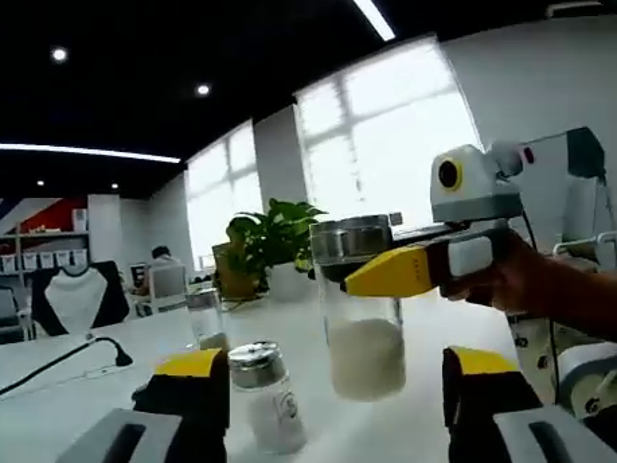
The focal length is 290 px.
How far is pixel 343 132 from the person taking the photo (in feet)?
8.70

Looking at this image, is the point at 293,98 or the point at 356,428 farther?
the point at 293,98

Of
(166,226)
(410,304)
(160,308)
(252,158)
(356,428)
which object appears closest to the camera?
(356,428)

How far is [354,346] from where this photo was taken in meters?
0.16

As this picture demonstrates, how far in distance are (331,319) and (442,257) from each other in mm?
77

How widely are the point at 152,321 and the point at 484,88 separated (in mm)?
2689

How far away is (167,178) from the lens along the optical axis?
456.9cm

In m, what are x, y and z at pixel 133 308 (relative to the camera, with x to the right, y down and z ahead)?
(-1.796, 0.775, 2.404)

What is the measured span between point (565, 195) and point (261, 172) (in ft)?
9.85

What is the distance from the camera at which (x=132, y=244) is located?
446.6 centimetres

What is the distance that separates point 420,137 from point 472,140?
468mm

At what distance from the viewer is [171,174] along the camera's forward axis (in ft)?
14.75

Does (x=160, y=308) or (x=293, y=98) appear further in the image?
(x=293, y=98)

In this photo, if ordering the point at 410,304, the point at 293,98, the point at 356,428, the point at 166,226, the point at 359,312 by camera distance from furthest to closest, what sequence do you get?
the point at 166,226 > the point at 293,98 > the point at 410,304 > the point at 356,428 > the point at 359,312

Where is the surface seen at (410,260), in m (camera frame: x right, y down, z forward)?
(0.054, 0.015, 0.143)

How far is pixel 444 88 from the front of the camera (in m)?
2.06

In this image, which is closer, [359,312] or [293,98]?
[359,312]

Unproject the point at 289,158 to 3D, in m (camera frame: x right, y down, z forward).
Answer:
(-0.210, -0.783, 2.965)

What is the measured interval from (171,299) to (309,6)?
2895 millimetres

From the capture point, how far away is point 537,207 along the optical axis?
1483 millimetres

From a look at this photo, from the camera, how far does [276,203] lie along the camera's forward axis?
102.4 cm

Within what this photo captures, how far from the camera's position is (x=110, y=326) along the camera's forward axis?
2.704 feet

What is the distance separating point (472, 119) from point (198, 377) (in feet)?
8.08
